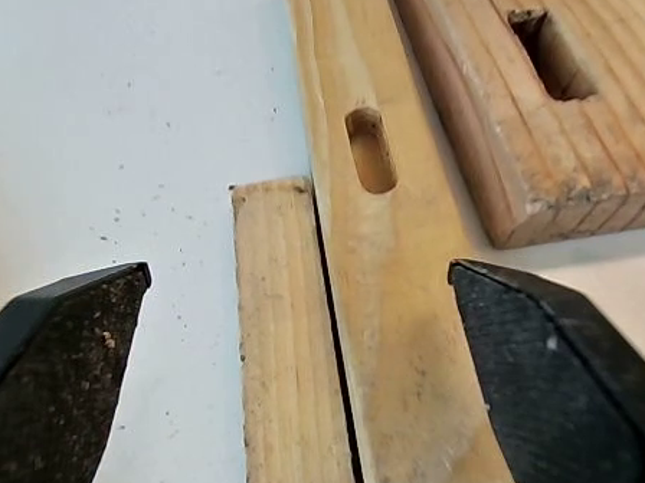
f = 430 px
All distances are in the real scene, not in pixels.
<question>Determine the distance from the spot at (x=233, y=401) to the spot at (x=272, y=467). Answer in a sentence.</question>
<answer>The distance of the spot at (x=233, y=401) from the spot at (x=272, y=467) is about 19 millimetres.</answer>
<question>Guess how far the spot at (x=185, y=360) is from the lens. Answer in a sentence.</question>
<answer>The photo places the spot at (x=185, y=360) at a depth of 116 millimetres.</answer>
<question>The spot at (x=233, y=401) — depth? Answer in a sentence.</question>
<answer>In this image, the depth of the spot at (x=233, y=401) is roughly 112 millimetres.</answer>
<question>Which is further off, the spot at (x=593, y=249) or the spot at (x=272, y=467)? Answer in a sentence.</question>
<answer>Comparing how far the spot at (x=593, y=249) and the spot at (x=272, y=467) are from the camera, the farther is the spot at (x=593, y=249).</answer>
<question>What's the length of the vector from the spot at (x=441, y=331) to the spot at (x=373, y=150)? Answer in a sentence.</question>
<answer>The distance from the spot at (x=441, y=331) to the spot at (x=373, y=150) is 58 millimetres.</answer>
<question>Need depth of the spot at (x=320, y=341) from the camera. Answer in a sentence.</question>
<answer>The distance between the lens and the spot at (x=320, y=341) is 115 millimetres.</answer>
